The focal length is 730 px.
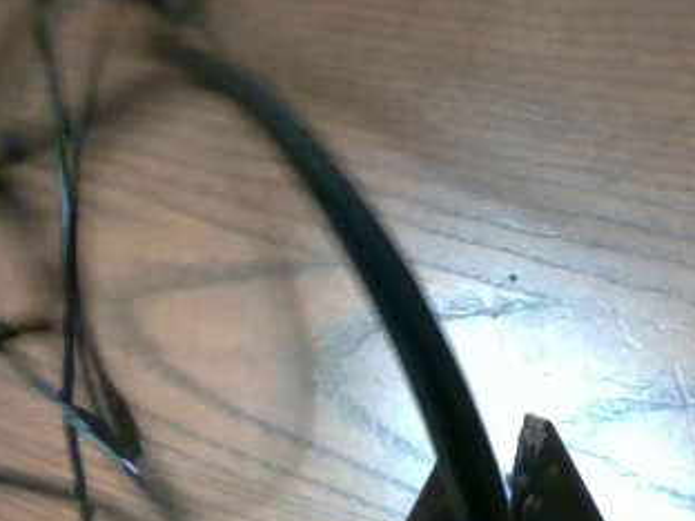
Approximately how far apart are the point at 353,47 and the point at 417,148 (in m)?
0.04

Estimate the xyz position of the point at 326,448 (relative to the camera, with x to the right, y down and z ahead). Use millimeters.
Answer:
(-7, 73, 289)

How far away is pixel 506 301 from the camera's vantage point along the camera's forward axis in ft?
0.81

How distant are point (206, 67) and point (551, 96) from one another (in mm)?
133

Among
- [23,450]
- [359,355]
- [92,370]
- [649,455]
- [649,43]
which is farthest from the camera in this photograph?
[23,450]

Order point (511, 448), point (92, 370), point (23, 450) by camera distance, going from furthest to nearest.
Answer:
1. point (23, 450)
2. point (92, 370)
3. point (511, 448)

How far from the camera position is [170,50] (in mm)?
290

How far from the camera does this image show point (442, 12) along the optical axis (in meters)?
0.24

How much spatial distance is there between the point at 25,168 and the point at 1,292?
0.192 feet

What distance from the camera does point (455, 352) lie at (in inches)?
10.12

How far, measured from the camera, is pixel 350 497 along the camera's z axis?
287 mm

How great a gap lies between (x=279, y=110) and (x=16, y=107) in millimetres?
125

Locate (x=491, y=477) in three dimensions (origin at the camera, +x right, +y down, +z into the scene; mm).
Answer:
(17, 25, 83)

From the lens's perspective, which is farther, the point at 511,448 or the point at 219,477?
the point at 219,477

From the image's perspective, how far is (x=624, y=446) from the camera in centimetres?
23.6

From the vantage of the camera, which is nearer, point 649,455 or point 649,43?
point 649,43

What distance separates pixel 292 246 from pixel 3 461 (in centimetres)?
18.8

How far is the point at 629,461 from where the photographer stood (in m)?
0.24

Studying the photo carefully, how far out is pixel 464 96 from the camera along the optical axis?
0.791 feet

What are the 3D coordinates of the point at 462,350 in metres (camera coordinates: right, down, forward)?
(0.041, 0.032, 0.256)

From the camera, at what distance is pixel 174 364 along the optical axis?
31.4 centimetres

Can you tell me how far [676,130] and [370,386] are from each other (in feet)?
0.47

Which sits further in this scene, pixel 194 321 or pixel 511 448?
pixel 194 321
